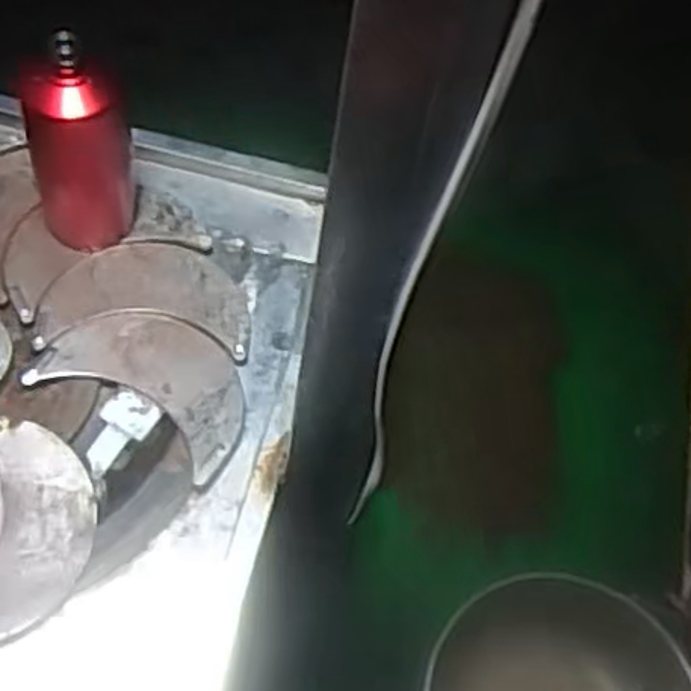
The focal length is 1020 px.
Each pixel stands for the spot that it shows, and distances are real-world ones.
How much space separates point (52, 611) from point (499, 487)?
98.9cm

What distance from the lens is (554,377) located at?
1.692 meters

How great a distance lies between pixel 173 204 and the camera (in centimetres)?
91.3

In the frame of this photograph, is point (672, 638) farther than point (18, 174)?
Yes

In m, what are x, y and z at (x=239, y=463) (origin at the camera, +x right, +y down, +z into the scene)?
(-0.084, 0.093, 0.809)

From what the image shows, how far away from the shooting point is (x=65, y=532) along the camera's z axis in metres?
0.759

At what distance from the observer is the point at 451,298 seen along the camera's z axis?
5.745 feet

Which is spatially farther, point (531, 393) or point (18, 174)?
point (531, 393)

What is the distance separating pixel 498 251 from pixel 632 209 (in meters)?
0.243

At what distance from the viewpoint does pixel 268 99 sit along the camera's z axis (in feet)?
6.420

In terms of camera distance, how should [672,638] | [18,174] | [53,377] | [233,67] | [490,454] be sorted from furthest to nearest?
1. [233,67]
2. [490,454]
3. [672,638]
4. [18,174]
5. [53,377]

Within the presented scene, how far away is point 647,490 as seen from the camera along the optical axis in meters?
1.597

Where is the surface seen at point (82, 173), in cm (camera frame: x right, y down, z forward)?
(-23.0, -15.1, 87.6)

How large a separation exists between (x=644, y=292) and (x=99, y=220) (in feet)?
3.697

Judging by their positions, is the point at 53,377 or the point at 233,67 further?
the point at 233,67

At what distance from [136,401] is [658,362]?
110.7 centimetres

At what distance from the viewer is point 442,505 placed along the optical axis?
1.588m

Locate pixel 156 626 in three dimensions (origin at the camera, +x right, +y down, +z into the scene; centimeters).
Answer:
(-13.5, 20.1, 73.8)

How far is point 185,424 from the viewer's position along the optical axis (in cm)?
81.2

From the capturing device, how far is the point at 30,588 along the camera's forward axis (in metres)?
0.729

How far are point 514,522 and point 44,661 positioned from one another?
980 mm

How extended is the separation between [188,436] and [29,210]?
0.860 ft

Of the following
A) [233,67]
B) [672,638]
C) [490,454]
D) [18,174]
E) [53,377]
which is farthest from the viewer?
[233,67]
